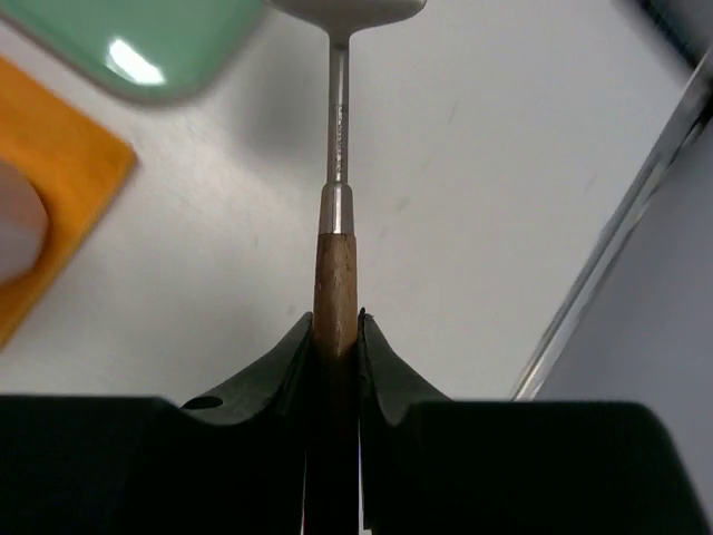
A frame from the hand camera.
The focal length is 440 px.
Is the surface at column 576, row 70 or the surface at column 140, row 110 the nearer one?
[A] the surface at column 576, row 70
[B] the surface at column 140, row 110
[B] the surface at column 140, row 110
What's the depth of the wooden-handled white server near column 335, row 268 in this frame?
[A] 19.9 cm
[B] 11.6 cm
[B] 11.6 cm
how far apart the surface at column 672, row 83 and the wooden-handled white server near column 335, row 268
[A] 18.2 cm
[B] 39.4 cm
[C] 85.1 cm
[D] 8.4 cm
[B] 39.4 cm
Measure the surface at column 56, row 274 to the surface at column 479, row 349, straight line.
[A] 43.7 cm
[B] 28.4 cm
[B] 28.4 cm
